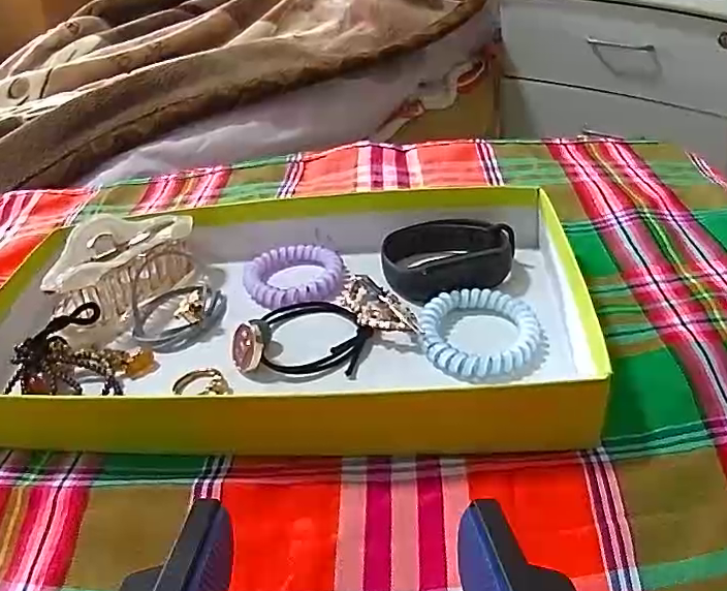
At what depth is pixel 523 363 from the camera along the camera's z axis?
0.248 m

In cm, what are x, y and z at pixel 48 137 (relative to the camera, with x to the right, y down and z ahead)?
(-33.0, -17.4, 60.2)

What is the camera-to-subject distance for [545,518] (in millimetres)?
190

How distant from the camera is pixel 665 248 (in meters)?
0.315

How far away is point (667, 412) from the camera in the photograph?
0.220 metres

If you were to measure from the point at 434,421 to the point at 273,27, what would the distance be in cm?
105.3

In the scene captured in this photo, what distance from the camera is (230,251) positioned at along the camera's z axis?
34.3cm

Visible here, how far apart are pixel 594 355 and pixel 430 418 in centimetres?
6.3

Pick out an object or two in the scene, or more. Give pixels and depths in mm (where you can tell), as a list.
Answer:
- shallow yellow tray (274, 425): 211 mm
- black band (449, 259)
- purple coil tie (294, 275)
- pale blue coil tie (482, 334)
- gold ring (203, 380)
- round charm (305, 337): 279 mm

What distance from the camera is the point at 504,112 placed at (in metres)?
0.981

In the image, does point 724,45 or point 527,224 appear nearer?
point 527,224

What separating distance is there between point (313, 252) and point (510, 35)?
73.4 centimetres

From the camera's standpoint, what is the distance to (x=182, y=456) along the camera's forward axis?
0.737 ft

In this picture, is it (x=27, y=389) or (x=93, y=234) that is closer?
(x=27, y=389)

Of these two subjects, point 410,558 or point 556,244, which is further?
point 556,244

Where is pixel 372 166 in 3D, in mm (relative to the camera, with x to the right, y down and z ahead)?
(6, -86, 418)

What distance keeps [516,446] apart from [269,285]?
0.145 meters

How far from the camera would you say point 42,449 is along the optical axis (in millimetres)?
233
